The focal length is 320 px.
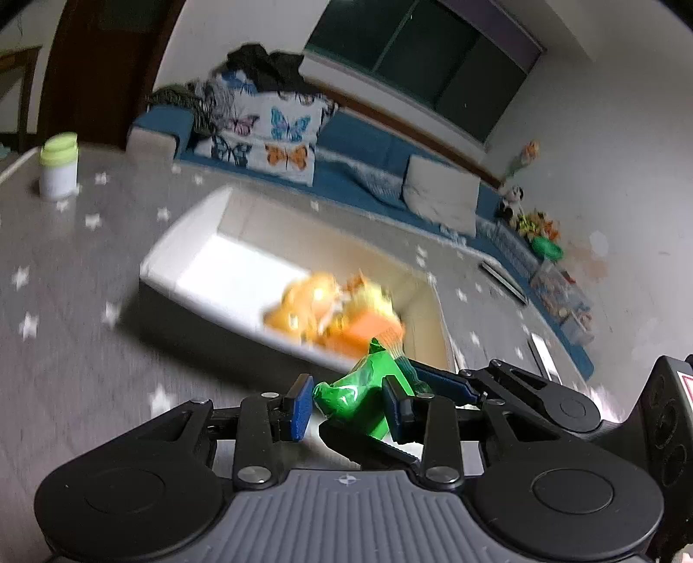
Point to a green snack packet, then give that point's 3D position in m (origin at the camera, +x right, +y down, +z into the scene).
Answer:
(362, 392), at (0.006, 0.042, 0.151)

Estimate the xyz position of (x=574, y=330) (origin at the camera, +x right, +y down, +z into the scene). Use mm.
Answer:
(1414, 162, 1653)

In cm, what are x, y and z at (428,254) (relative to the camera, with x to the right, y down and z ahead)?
(16.5, -10.5, 65.4)

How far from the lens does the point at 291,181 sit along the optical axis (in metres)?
1.448

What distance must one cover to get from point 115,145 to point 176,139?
3.958 feet

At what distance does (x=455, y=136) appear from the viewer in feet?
8.197

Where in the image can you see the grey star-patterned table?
(65, 329)

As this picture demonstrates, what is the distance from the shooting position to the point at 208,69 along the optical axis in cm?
133.3

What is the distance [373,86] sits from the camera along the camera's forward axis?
80.76 inches

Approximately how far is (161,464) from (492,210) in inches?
107.38

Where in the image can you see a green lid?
(59, 149)

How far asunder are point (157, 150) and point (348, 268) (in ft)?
3.234

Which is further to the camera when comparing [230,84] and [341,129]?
[341,129]

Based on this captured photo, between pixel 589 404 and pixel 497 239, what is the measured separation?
2.436m

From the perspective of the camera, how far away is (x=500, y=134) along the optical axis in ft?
8.425

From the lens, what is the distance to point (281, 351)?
224 millimetres

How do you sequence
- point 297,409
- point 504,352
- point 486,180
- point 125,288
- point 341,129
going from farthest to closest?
1. point 486,180
2. point 341,129
3. point 504,352
4. point 125,288
5. point 297,409

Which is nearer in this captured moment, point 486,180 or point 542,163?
point 542,163

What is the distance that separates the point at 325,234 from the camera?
1.230 feet

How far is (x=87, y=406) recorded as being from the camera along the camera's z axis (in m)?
0.170

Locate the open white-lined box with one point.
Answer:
[195, 243]
